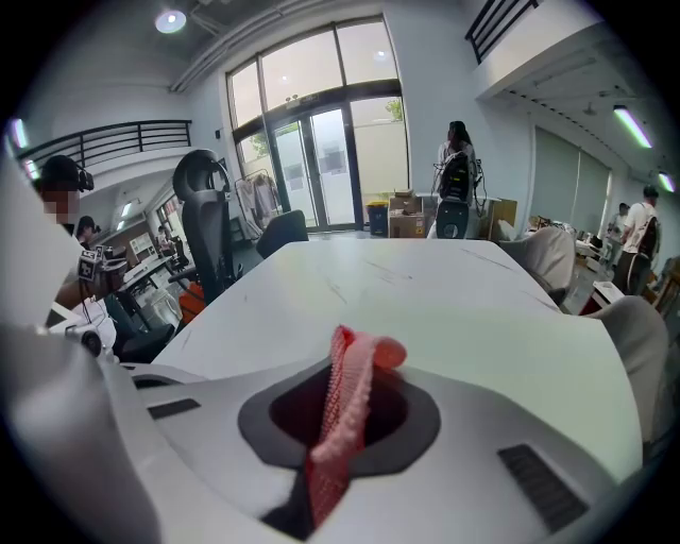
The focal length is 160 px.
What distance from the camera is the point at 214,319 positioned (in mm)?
267

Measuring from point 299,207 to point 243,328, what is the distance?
3484 mm

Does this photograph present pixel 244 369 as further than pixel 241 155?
No

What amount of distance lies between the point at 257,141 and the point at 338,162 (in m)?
1.890

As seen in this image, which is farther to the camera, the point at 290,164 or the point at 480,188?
the point at 290,164

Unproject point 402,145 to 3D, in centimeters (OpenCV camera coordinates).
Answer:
(100.3, -226.7, 220.6)

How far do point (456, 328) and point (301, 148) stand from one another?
141.82 inches

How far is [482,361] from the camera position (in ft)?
0.450

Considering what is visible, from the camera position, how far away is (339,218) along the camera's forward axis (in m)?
3.218

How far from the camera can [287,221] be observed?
101.7cm

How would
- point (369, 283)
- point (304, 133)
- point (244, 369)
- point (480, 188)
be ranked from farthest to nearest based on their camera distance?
point (304, 133), point (480, 188), point (369, 283), point (244, 369)

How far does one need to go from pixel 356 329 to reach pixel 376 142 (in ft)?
10.621

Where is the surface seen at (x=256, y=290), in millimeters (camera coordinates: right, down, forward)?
(-195, 30, 335)

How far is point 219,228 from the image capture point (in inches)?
23.84

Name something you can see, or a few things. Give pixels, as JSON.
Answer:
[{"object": "cloth", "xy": [346, 409]}, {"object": "sheet", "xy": [510, 341]}]

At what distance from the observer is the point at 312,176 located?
9.244 feet

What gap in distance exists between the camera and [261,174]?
2619 millimetres

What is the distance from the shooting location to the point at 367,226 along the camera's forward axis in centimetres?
320.5
